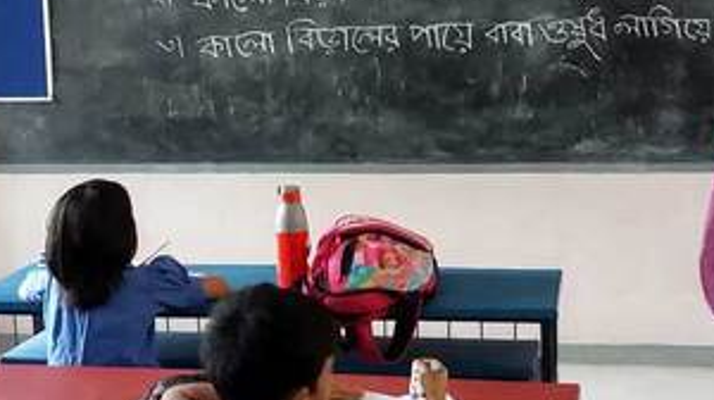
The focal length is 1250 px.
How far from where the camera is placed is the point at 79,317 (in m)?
2.71

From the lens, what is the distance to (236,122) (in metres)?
4.96

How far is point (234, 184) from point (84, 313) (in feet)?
7.66

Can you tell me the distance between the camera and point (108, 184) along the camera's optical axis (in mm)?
2649

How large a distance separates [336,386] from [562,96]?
2.64 m

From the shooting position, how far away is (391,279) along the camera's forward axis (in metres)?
2.87

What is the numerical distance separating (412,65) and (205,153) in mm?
907

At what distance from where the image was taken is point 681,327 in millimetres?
4781

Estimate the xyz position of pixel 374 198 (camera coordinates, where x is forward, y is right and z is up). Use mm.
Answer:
(4912, 72, 5)

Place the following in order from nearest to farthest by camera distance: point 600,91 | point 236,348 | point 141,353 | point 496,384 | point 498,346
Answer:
point 236,348, point 496,384, point 141,353, point 498,346, point 600,91

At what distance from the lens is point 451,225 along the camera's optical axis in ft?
16.0

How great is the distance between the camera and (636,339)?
4817 mm

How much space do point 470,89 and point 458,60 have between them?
12 cm

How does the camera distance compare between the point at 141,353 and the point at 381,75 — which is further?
the point at 381,75

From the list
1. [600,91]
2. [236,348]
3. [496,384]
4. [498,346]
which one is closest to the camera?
[236,348]

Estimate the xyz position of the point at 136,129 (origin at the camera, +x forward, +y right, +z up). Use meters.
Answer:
(5.04, -0.87, 0.28)

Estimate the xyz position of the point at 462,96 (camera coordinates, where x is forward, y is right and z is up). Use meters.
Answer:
(4.77, 0.41, 0.40)

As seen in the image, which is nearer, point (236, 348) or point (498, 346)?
point (236, 348)

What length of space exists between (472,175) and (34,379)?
102 inches

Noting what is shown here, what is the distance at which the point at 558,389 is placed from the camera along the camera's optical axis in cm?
230

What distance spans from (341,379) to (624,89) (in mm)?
2572

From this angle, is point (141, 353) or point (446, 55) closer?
point (141, 353)

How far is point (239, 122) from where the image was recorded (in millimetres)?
4955
